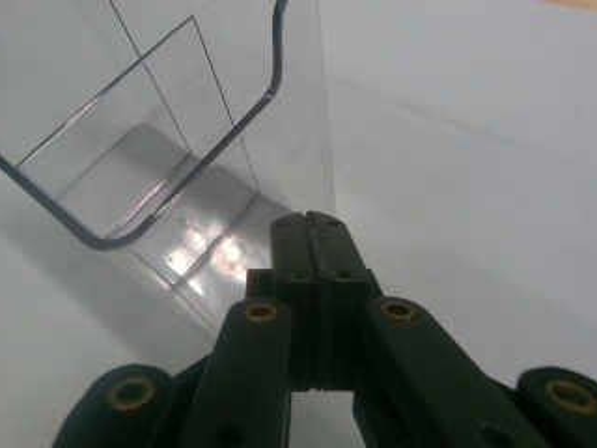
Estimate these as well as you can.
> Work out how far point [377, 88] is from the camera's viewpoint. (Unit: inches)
It's 7.6 inches away.
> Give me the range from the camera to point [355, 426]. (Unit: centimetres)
Close to 12.2 centimetres.
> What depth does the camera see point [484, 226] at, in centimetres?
It's roughly 15.1 centimetres from the lens.
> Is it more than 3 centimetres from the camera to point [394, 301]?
yes
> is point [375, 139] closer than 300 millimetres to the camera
yes
